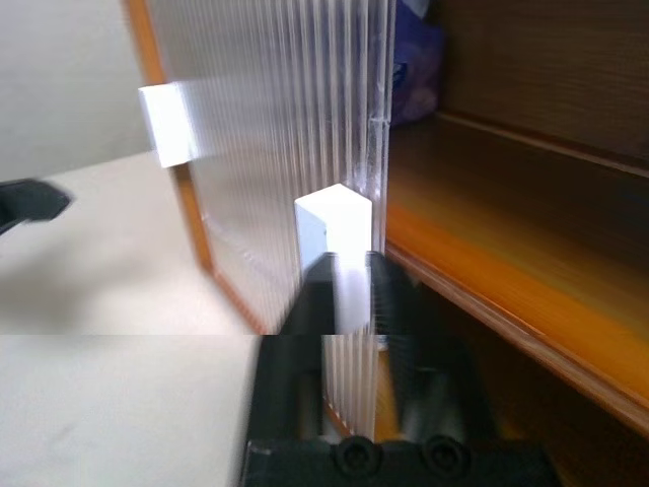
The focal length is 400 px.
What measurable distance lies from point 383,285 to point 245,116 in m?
0.108

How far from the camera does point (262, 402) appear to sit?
0.070 m

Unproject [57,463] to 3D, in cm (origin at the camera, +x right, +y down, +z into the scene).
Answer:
(-17.5, 14.7, 26.3)

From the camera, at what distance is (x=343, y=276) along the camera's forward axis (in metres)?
0.124

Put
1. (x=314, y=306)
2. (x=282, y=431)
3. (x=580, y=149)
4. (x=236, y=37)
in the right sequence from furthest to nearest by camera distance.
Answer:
(x=580, y=149) > (x=236, y=37) > (x=314, y=306) > (x=282, y=431)

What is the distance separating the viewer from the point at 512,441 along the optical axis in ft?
0.210

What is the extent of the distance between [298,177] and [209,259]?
22.4cm

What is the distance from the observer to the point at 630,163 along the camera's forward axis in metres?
0.263

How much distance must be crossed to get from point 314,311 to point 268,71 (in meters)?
0.094

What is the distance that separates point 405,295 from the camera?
0.312 feet

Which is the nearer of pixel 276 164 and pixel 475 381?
pixel 475 381

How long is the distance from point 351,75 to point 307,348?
7.3 cm

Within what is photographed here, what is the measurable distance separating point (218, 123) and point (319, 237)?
109 mm

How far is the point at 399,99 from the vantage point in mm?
315

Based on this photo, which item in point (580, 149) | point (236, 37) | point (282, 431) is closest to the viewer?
point (282, 431)

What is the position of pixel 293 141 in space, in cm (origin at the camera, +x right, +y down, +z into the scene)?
(-1.0, -3.7, 14.6)

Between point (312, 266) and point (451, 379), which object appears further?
point (312, 266)

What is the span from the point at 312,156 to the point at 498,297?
86 mm

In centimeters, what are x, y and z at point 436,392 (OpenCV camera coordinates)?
(2.1, 2.7, 7.3)

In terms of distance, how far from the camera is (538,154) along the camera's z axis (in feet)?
0.954

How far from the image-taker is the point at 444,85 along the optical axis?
34.2cm

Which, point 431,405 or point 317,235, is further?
point 317,235

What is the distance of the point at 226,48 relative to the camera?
0.160 metres
